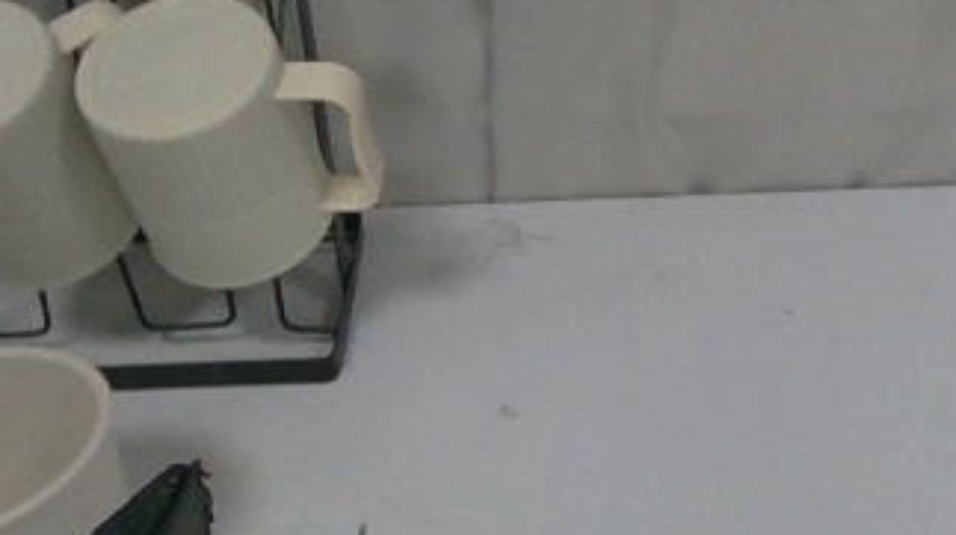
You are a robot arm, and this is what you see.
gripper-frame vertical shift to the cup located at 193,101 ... down 0.108 m
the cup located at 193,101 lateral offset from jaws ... left 0.135 m
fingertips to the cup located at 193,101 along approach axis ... 0.306 m
